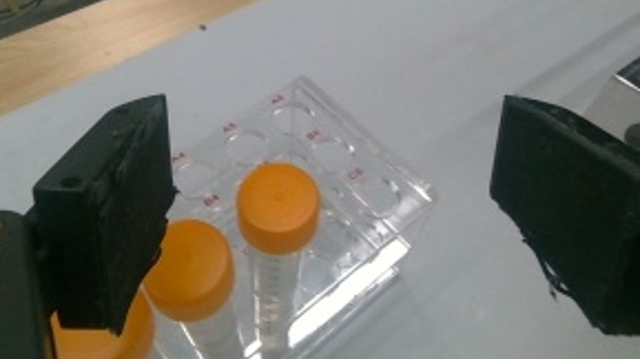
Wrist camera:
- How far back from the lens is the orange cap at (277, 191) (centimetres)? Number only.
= 11.9
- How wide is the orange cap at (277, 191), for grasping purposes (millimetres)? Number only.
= 19
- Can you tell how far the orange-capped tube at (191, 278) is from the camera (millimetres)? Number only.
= 106
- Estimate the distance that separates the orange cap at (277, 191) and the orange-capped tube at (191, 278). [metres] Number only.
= 0.029
